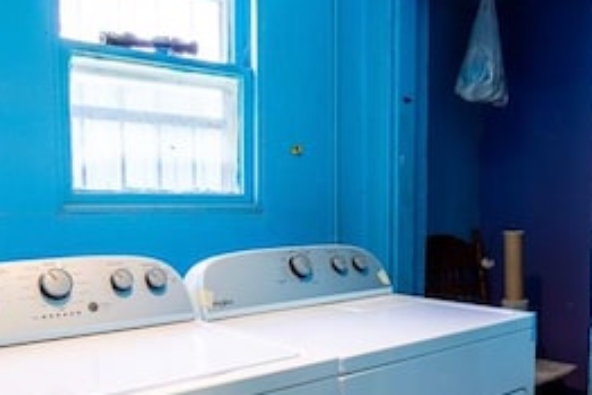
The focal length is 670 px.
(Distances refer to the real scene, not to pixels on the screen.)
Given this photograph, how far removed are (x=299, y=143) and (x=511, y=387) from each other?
1.18 meters

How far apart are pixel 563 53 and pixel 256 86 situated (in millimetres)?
1729

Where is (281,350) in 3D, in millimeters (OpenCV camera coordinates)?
(-29, 312, 1327)

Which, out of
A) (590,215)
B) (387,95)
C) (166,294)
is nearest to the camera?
(166,294)

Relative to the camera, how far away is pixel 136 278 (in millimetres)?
1606

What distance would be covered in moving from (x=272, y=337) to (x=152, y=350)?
28 centimetres

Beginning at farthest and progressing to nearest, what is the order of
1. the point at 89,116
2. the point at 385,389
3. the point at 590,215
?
the point at 590,215 → the point at 89,116 → the point at 385,389

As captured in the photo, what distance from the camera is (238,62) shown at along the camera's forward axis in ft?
7.78

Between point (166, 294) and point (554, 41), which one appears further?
point (554, 41)

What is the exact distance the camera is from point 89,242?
6.38 feet

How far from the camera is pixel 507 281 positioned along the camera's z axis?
124 inches

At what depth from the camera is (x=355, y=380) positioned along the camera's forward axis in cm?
132

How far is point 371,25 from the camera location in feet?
8.83

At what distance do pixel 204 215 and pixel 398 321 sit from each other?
79cm

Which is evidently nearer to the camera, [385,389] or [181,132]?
[385,389]

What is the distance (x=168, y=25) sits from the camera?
7.43ft

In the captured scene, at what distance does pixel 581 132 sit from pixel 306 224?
5.05 feet

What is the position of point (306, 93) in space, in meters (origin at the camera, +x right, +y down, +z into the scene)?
(0.04, -0.36, 2.50)

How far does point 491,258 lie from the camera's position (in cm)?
351

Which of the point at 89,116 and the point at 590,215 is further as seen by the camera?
the point at 590,215

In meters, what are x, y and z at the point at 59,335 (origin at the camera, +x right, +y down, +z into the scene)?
(-0.51, 0.30, 1.44)

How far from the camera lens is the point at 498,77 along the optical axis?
9.83 ft

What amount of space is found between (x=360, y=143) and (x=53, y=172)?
1.22 m
